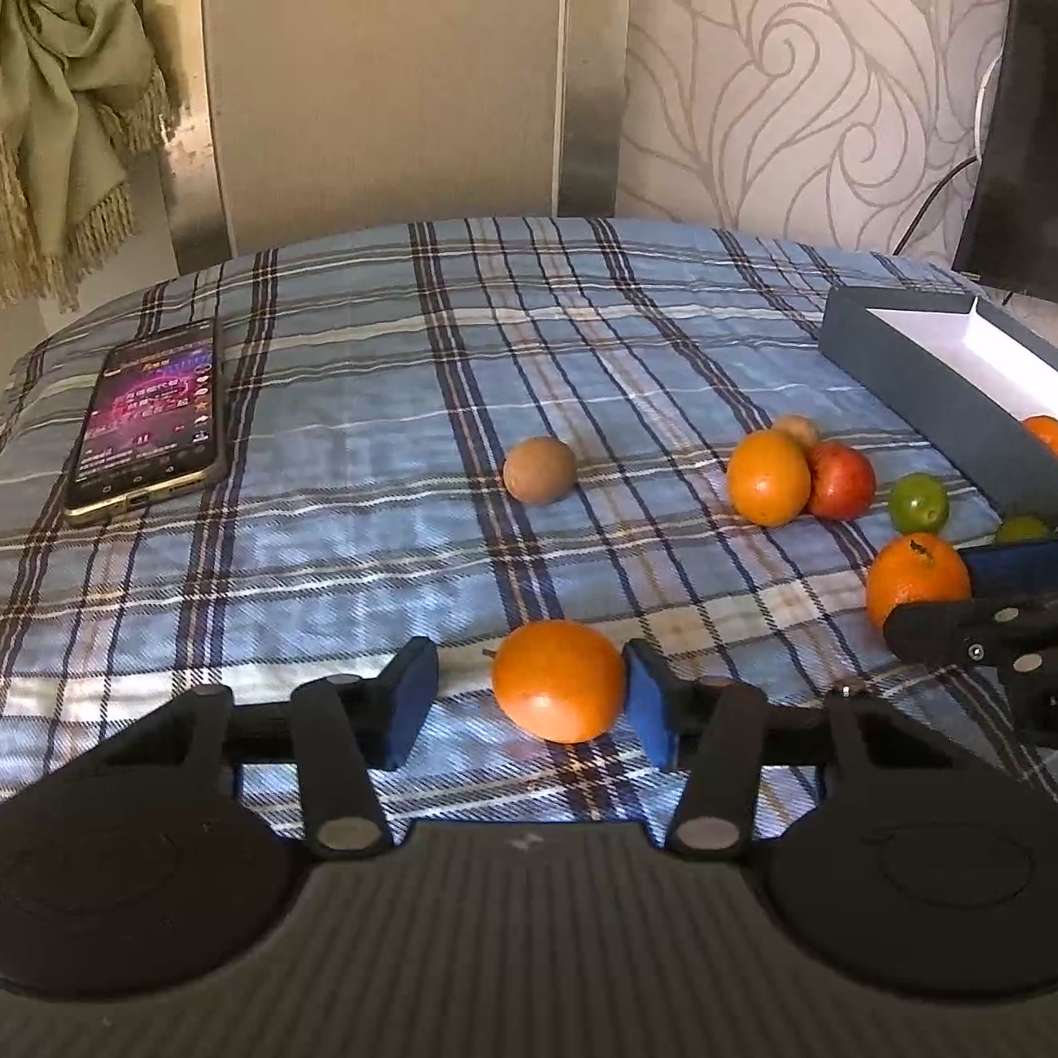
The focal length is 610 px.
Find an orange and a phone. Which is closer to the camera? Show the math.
Orange: at (556, 674), depth ≈ 14.1 cm
Phone: at (154, 424), depth ≈ 24.1 cm
Compare the depths: 14.1 < 24.1
Answer: orange
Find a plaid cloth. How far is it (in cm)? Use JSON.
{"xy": [389, 361], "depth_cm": 29.4}
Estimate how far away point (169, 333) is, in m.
0.31
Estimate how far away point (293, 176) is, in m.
0.42
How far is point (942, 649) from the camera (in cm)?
14.4
